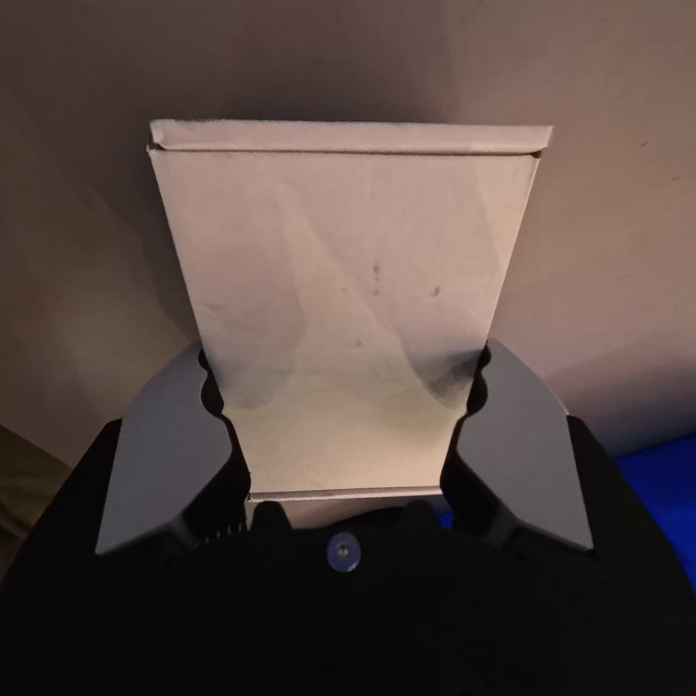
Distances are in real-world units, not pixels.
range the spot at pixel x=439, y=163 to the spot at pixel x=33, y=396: 0.24 metres.
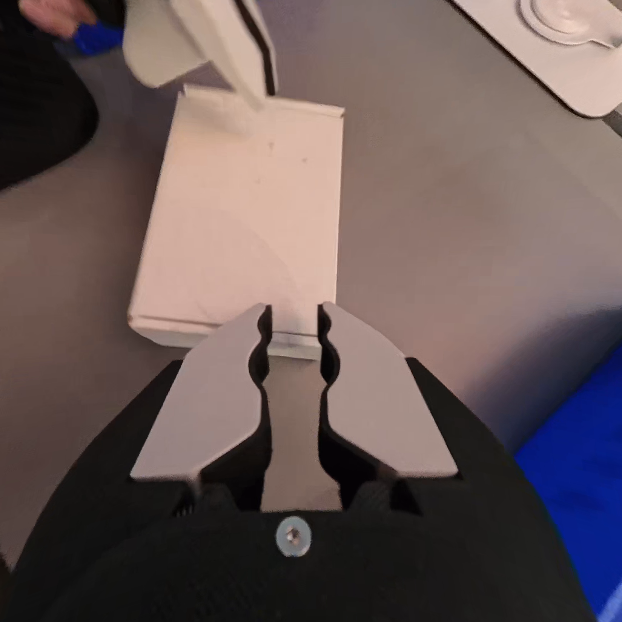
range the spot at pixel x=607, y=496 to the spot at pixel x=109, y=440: 0.19 metres.
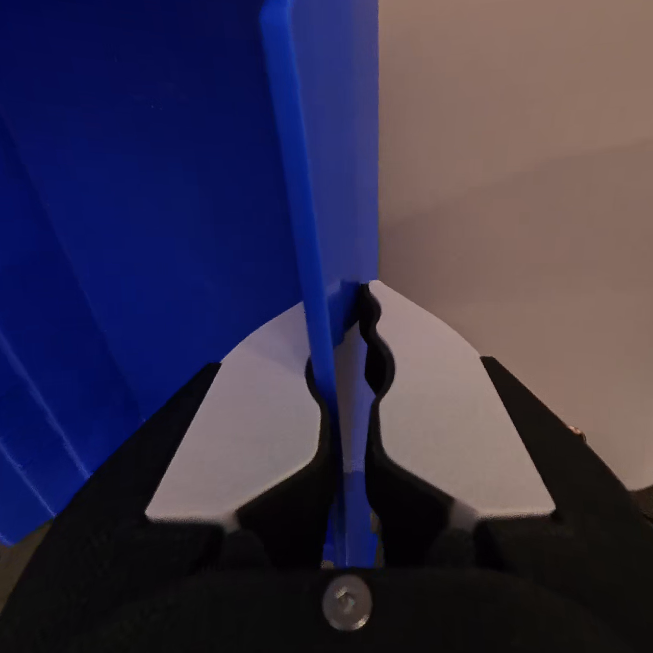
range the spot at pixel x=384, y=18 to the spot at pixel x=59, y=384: 0.27 metres.
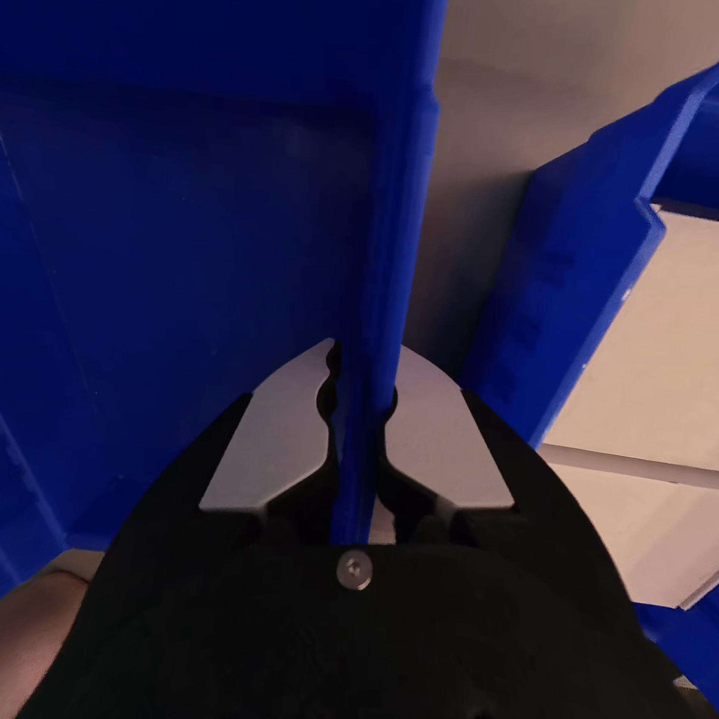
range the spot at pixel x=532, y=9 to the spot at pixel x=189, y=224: 0.18 metres.
